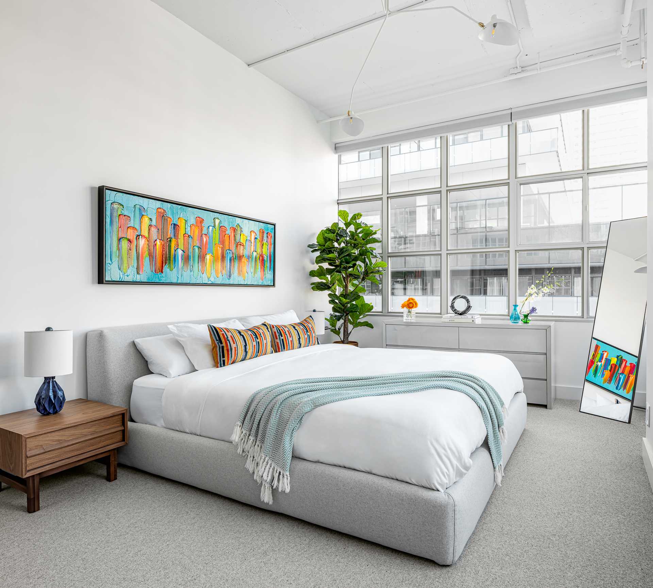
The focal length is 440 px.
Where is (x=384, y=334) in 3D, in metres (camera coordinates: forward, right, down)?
(5.02, 0.66, 0.46)

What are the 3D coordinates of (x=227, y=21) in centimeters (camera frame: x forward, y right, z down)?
(359, -81, -221)

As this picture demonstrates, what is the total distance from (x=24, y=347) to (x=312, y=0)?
10.2ft

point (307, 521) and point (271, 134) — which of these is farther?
point (271, 134)

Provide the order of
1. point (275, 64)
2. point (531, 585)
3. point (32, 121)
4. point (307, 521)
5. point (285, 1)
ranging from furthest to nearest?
point (275, 64) > point (285, 1) > point (32, 121) > point (307, 521) > point (531, 585)

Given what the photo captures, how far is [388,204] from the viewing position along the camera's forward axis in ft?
18.3

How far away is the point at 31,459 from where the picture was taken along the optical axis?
214 centimetres

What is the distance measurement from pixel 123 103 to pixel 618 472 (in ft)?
13.2

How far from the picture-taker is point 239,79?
164 inches

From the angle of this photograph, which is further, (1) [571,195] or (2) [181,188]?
(1) [571,195]

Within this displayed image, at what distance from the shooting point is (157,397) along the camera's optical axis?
270 centimetres

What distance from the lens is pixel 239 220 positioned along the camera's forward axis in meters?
4.06

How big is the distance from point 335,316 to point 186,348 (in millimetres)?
2466

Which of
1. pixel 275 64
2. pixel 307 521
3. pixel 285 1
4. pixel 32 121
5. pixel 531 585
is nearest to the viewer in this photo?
pixel 531 585

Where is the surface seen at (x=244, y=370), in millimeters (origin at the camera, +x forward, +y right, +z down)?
(2812, -523, 489)

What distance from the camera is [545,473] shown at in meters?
2.65

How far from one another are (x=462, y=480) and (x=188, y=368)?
1.89 metres

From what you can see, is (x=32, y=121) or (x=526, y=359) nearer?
(x=32, y=121)

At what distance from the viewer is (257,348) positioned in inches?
129

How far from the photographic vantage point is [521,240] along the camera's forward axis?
189 inches

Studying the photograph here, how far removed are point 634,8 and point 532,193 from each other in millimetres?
1783

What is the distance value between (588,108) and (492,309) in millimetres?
2212

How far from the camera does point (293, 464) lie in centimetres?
206
